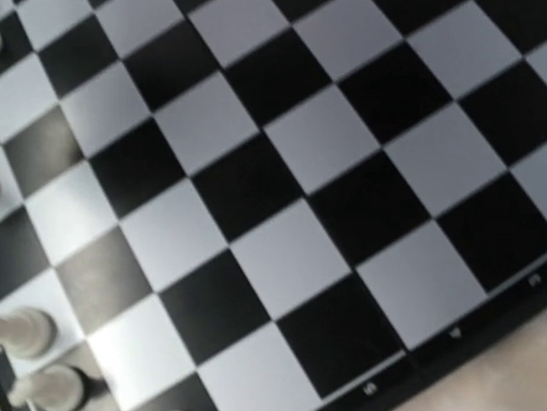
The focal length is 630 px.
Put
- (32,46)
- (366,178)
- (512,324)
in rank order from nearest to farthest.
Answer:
(512,324) < (366,178) < (32,46)

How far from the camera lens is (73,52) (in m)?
0.262

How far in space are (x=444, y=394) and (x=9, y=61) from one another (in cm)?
22.9

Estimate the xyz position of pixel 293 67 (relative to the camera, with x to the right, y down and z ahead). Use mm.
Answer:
(8, -53, 238)

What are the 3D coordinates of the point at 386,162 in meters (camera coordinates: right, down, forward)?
(0.040, -0.015, 0.220)

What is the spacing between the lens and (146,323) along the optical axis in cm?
22.1

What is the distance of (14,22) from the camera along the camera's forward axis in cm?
27.5

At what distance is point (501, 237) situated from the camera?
0.205 metres

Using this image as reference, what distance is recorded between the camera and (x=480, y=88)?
0.724ft

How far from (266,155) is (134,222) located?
55 mm

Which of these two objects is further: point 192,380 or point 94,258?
point 94,258

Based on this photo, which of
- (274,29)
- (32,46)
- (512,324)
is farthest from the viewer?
(32,46)

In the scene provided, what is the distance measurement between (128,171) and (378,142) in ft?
0.312

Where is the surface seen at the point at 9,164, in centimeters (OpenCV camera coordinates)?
(-11.0, -1.8, 25.3)

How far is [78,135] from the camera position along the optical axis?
24.9 cm

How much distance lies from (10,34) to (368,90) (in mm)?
166

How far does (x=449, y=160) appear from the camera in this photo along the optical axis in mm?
216

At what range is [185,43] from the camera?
251mm

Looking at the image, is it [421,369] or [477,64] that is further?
[477,64]

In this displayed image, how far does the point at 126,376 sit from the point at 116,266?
4.1 centimetres

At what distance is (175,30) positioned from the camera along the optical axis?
254 millimetres

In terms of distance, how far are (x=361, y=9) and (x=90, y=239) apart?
13.7 centimetres
